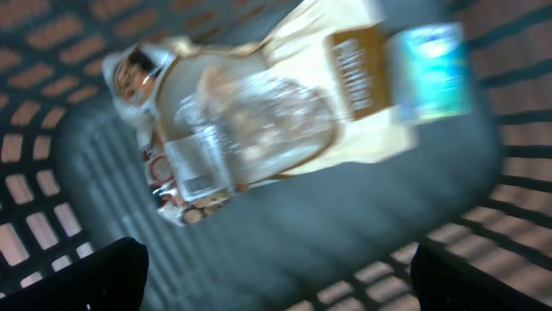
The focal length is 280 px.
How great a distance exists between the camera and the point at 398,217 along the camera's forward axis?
0.254 meters

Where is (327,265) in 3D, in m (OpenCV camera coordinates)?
(0.045, 0.098, 0.250)

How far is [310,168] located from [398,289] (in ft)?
0.372

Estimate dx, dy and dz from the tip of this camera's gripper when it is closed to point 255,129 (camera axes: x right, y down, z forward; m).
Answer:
(-0.016, -0.055, 0.121)

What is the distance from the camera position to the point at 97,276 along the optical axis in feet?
0.244

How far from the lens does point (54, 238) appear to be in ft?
0.654

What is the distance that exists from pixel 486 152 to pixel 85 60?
331mm

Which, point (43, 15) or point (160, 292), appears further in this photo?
point (160, 292)

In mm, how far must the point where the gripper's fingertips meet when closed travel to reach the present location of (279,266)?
167

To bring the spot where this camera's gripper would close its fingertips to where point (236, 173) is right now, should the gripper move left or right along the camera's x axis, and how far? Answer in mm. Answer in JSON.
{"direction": "left", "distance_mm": 32}

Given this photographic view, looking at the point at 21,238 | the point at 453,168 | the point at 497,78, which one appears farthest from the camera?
the point at 453,168

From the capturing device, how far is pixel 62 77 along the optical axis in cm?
18.2

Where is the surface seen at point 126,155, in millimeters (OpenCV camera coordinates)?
(-129, -1, 238)

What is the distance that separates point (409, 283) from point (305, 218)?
0.306 feet

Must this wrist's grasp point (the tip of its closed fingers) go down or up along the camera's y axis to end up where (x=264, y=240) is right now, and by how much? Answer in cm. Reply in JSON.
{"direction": "down", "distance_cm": 4.1}

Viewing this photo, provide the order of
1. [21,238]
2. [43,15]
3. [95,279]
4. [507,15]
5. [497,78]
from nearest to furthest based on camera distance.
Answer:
[95,279]
[43,15]
[21,238]
[507,15]
[497,78]

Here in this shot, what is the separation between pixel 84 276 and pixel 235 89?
0.538 ft

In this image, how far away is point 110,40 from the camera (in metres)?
0.171

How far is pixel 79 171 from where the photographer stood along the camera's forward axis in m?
0.235

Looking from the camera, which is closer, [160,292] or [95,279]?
[95,279]

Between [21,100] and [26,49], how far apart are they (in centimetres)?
5.3

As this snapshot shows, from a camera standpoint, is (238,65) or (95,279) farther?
(238,65)

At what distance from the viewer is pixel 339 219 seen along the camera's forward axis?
9.89 inches

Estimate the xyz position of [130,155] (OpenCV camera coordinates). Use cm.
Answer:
(-12.5, -0.1, 23.8)

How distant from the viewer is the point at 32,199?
19.6 centimetres

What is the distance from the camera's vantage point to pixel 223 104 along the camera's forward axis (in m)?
0.211

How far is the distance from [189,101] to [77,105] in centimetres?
9.6
